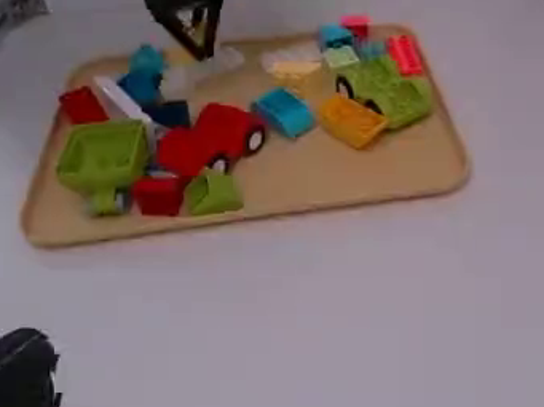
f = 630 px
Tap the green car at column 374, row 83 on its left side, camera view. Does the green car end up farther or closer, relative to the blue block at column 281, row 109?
farther

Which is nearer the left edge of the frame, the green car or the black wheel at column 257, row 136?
the black wheel

